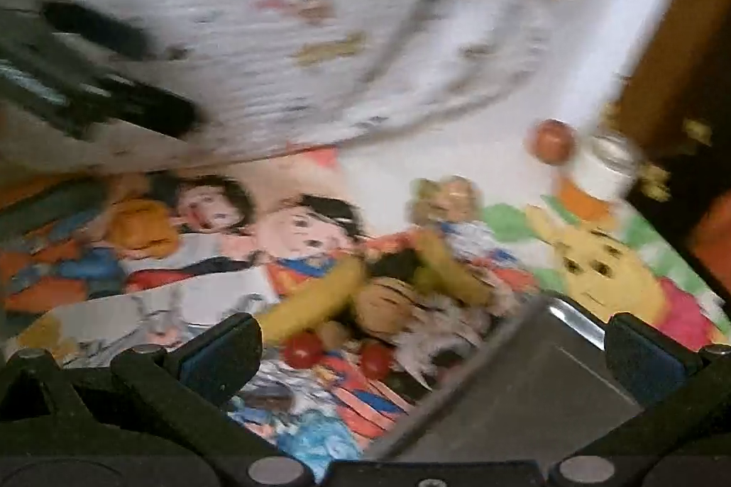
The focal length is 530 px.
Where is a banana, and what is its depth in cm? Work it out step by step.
Pixel: (318, 301)
Opposite edges: (302, 284), (325, 321)
Span in the image = √((325 - 302)² + (321 - 284)²) = 44 px
True span ≈ 3.5 cm
Depth = focal length · true span / span in the image = 530 · 3.5 / 44 = 42.2 cm
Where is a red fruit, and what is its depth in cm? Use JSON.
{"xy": [302, 352], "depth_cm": 38.4}
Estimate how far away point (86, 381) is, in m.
0.07
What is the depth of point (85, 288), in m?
0.36
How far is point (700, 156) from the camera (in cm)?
82.2
